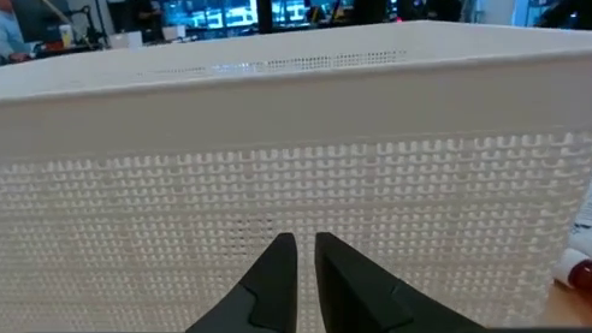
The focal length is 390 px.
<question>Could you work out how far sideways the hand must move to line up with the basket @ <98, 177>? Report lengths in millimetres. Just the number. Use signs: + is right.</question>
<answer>-73</answer>
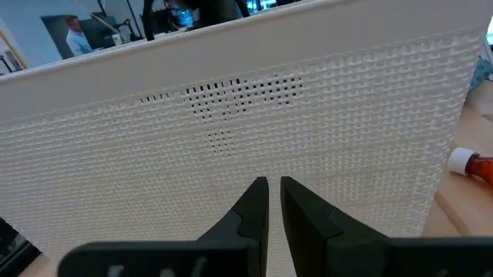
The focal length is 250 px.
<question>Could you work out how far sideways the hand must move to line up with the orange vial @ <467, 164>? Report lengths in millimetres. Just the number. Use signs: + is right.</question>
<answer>+246</answer>
